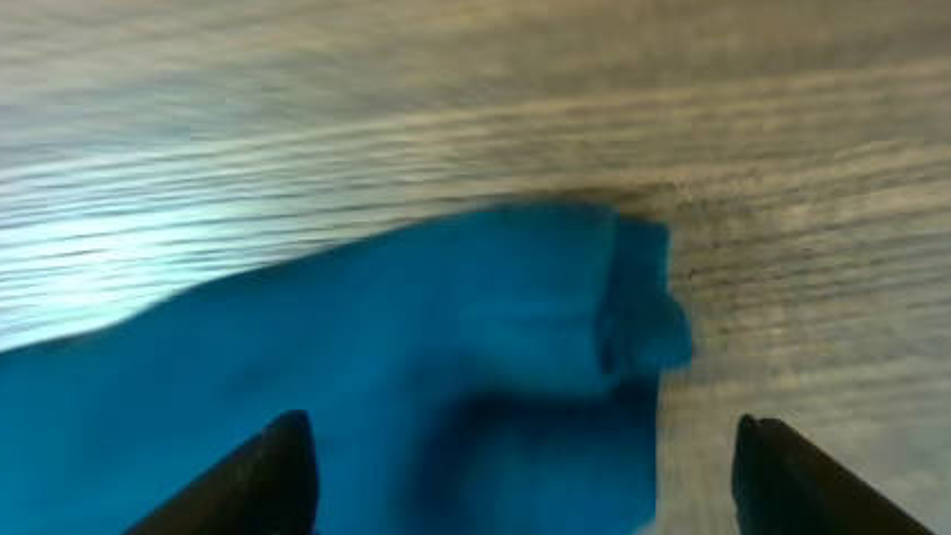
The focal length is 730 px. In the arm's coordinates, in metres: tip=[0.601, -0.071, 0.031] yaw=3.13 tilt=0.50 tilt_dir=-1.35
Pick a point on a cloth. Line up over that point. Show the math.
Cloth: pixel (471, 339)
Going straight down, the gripper lands at: (563, 395)
Offset right in the picture ≈ -0.016 m
Offset up in the picture ≈ 0.010 m
Picture right, in the arm's axes = (cos(yaw), sin(yaw)) = (cos(3.13), sin(3.13)) = (-1.000, 0.012)
Picture up, in the arm's axes = (-sin(yaw), cos(yaw)) = (-0.012, -1.000)
Move = offset right * picture right + offset up * picture up = -0.016 * (-1.000, 0.012) + 0.010 * (-0.012, -1.000) = (0.016, -0.010) m
New position = tip + move = (0.601, -0.071) + (0.016, -0.010) = (0.617, -0.081) m
Distance to move = sqrt(0.016^2 + (-0.010)^2) = 0.019 m
Lined up to begin with (within 0.02 m)? 0.019 < 0.02, so yes
